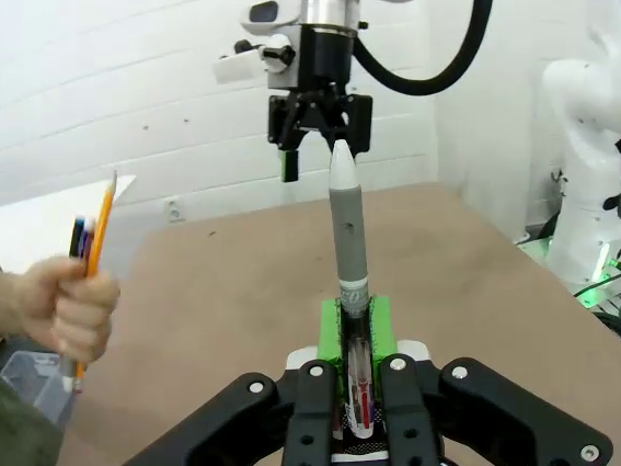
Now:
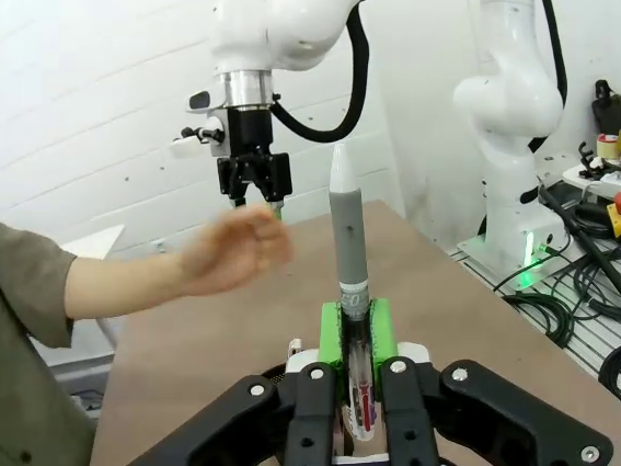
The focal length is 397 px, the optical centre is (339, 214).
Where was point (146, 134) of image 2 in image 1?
[173, 81]
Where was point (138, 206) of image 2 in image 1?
[154, 158]
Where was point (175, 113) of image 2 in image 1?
[208, 62]
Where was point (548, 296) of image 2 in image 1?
[617, 318]
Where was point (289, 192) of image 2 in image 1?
[365, 149]
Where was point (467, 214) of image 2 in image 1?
[503, 215]
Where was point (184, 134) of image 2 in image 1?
[239, 48]
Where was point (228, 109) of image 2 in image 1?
[302, 26]
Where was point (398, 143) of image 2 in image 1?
[442, 128]
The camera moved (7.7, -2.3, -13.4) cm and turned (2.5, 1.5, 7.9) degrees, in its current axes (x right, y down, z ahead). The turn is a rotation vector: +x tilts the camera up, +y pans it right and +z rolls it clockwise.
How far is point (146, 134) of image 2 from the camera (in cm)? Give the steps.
In image 1: (173, 81)
Lens distortion: too large to triangulate
Depth by eye ≈ 158.8 cm
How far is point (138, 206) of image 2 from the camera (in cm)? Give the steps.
In image 1: (154, 158)
Lens distortion: too large to triangulate
Depth by eye ≈ 168.4 cm
